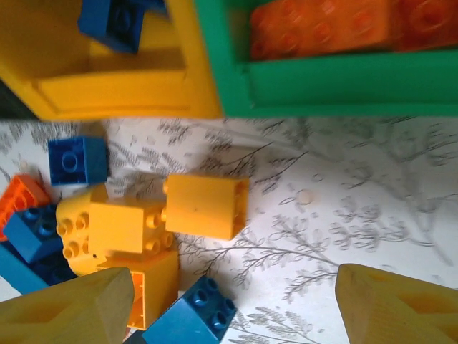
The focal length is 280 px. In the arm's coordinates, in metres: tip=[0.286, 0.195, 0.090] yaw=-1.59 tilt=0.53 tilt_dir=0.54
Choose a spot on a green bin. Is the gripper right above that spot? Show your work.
Green bin: at (387, 82)
Where the gripper would land: (272, 230)
Error right in the image ~ 0.055 m
Error up in the image ~ 0.071 m
Image right, in the arm's axes = (cos(yaw), sin(yaw)) = (cos(-1.59), sin(-1.59)) = (-0.019, -1.000)
Image up, in the arm's axes = (-sin(yaw), cos(yaw)) = (1.000, -0.019)
Move = error right * image right + error up * image up = 0.055 * (-0.019, -1.000) + 0.071 * (1.000, -0.019) = (0.070, -0.056) m
New position = tip + move = (0.286, 0.195) + (0.070, -0.056) = (0.356, 0.139) m
Length of the move = sqrt(0.070**2 + (-0.056)**2) = 0.090 m
Lined up (within 0.02 m)? 0.090 >= 0.02, so no
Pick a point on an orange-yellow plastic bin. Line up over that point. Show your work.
Orange-yellow plastic bin: at (88, 68)
Where the gripper would land: (272, 230)
Error right in the image ~ -0.125 m
Error up in the image ~ 0.112 m
Image right, in the arm's axes = (cos(yaw), sin(yaw)) = (cos(-1.59), sin(-1.59)) = (-0.019, -1.000)
Image up, in the arm's axes = (-sin(yaw), cos(yaw)) = (1.000, -0.019)
Move = error right * image right + error up * image up = -0.125 * (-0.019, -1.000) + 0.112 * (1.000, -0.019) = (0.114, 0.123) m
New position = tip + move = (0.286, 0.195) + (0.114, 0.123) = (0.400, 0.318) m
Length of the move = sqrt(0.114**2 + 0.123**2) = 0.168 m
Lined up before moving (within 0.02 m)? 0.168 >= 0.02, so no
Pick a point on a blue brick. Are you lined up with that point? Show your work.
Blue brick: at (79, 159)
Where the gripper would land: (272, 230)
Error right in the image ~ -0.123 m
Error up in the image ~ 0.047 m
Image right, in the arm's axes = (cos(yaw), sin(yaw)) = (cos(-1.59), sin(-1.59)) = (-0.019, -1.000)
Image up, in the arm's axes = (-sin(yaw), cos(yaw)) = (1.000, -0.019)
Move = error right * image right + error up * image up = -0.123 * (-0.019, -1.000) + 0.047 * (1.000, -0.019) = (0.049, 0.122) m
New position = tip + move = (0.286, 0.195) + (0.049, 0.122) = (0.335, 0.317) m
Length of the move = sqrt(0.049**2 + 0.122**2) = 0.131 m
Lined up (within 0.02 m)? 0.131 >= 0.02, so no
